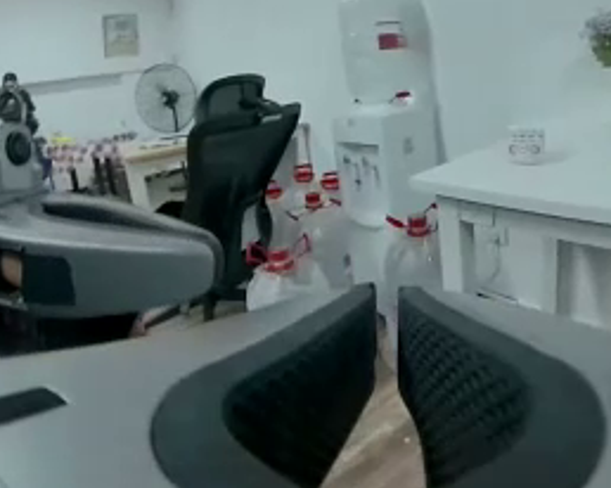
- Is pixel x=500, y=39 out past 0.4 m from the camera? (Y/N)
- Y
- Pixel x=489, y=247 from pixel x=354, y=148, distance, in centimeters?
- About 66.7 cm.
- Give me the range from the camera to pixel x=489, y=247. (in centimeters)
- Its depth is about 133.1 cm.
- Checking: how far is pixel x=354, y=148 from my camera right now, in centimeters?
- Pixel x=354, y=148 sits about 132.1 cm away.
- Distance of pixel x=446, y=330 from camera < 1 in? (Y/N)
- N
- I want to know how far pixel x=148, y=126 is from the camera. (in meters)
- 4.343 m, roughly.
